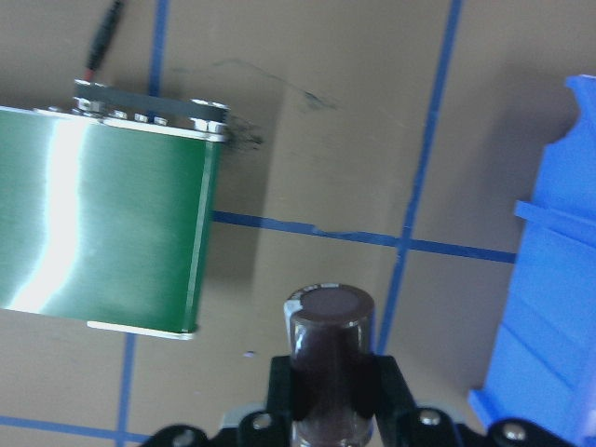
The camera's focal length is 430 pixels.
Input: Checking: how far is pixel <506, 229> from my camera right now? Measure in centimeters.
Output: 39
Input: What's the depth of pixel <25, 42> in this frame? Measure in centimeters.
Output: 35
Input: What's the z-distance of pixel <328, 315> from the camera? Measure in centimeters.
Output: 14
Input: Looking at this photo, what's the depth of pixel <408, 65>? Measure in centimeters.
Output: 36
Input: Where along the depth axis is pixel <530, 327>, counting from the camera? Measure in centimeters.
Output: 36
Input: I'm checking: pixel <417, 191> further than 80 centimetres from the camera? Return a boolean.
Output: false
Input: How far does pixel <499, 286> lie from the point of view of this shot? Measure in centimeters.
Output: 40
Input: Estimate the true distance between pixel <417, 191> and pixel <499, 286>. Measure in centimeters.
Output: 12
